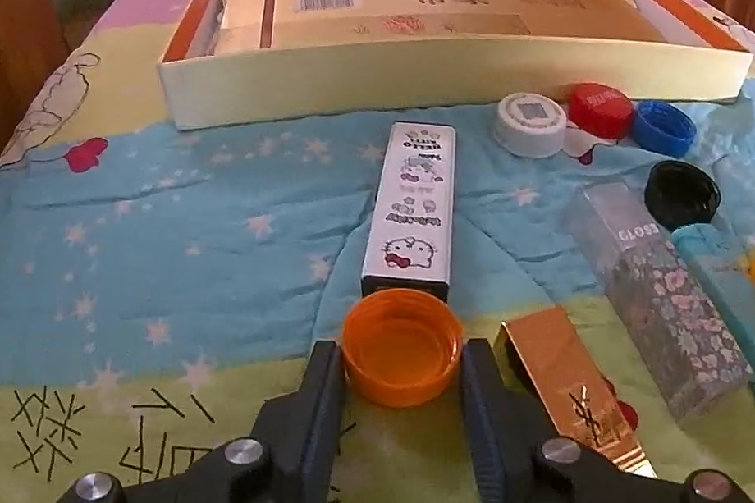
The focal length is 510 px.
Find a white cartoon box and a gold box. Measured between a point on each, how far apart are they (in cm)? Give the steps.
White cartoon box: pixel (414, 218), depth: about 15.4 cm
Gold box: pixel (574, 403), depth: about 10.6 cm
Offset in the image plane: about 5.6 cm
Depth offset = 15.4 - 10.6 = 4.8 cm
Total distance = sqrt(offset in the image plane^2 + depth offset^2) = sqrt(5.6^2 + 4.8^2) = 7.4 cm
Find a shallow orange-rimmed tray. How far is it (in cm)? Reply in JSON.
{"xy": [450, 70], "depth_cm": 20.4}
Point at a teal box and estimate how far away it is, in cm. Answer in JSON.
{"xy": [754, 333], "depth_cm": 12.2}
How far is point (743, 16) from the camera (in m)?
0.581
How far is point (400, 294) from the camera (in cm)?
12.4
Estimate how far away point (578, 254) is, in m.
0.160
